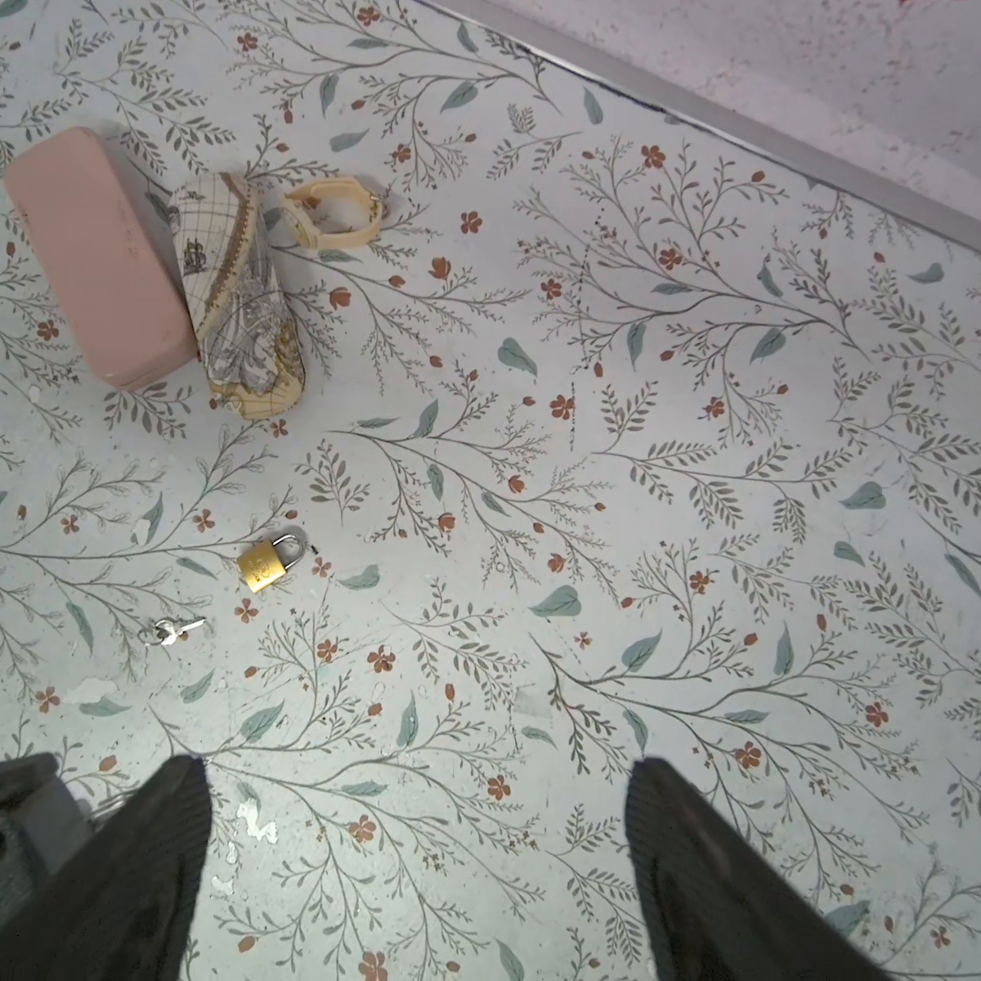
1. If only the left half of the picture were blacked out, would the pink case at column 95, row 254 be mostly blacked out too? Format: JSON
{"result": "yes"}
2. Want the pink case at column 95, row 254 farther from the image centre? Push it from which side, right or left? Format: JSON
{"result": "right"}
